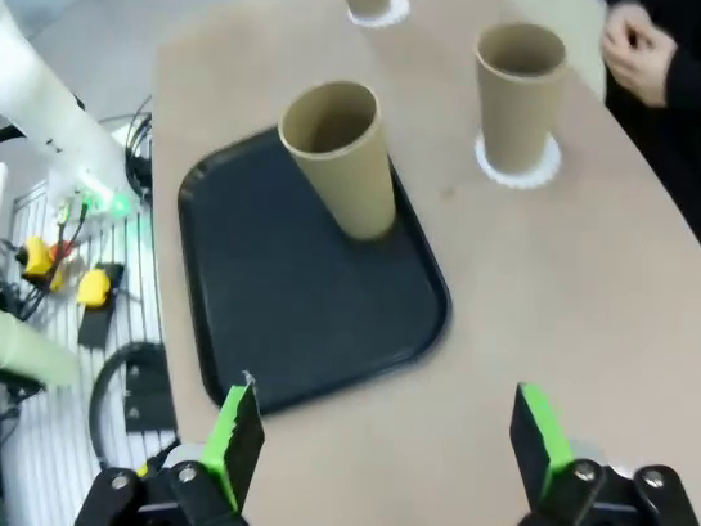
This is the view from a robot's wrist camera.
the spot at pixel x=569, y=126 ↔ the coaster seen at x=520, y=179 distance:
10.5 centimetres.
the coaster seen at x=520, y=179 camera distance:
48.7 centimetres.
point-to-point distance the spot at pixel x=225, y=153–the spot at pixel x=93, y=243:
39.5 centimetres.
the spot at pixel x=247, y=279 to the spot at pixel x=699, y=165 dist:
61.9 centimetres.
